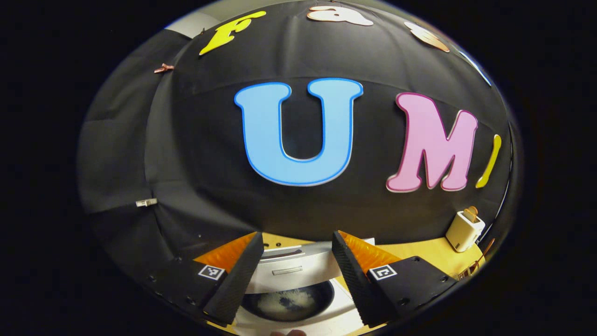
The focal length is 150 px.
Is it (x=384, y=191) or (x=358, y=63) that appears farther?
(x=384, y=191)

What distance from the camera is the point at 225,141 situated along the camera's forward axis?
418 mm

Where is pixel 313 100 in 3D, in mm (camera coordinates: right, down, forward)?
(36, -198, 330)

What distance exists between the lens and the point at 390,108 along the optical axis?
0.292 meters

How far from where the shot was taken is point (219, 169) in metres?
0.465

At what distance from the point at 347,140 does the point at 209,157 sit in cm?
44.8

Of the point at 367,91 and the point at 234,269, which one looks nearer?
the point at 234,269

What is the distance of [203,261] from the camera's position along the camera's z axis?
76 mm

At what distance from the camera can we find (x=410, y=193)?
0.363m

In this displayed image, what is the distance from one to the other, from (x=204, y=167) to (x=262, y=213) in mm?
295

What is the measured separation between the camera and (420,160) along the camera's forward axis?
314mm

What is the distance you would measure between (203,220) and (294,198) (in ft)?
1.568

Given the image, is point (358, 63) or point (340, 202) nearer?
point (358, 63)

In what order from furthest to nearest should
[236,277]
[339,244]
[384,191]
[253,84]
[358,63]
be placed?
[384,191]
[253,84]
[358,63]
[339,244]
[236,277]

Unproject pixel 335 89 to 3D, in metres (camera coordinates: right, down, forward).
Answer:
(0.088, -0.227, 0.307)

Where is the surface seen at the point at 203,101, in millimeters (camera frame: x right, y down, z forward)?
(-329, -274, 382)

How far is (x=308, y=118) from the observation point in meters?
0.351

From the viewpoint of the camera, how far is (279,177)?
1.378 ft

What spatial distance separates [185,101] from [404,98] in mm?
724

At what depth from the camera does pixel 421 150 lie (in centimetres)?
30.4

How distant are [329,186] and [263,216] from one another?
0.286 meters

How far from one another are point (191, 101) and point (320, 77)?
0.458 m

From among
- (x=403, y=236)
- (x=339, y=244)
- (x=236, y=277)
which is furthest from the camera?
(x=403, y=236)
